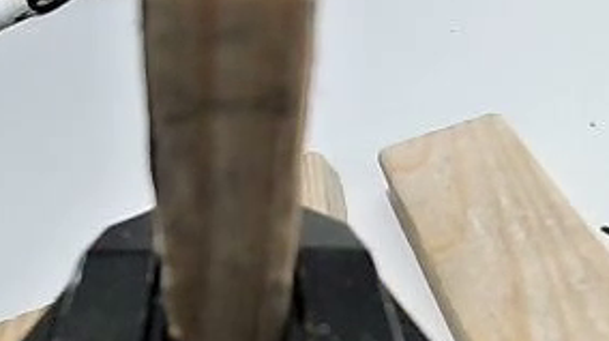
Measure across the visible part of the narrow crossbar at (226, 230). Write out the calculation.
Real size: about 1.4 cm
Endpoints: (155, 230), (299, 230)
Size in pixels = 299 - 155 = 144 px
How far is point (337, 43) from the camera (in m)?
0.28
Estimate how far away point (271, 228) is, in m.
0.06
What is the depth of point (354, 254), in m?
0.08
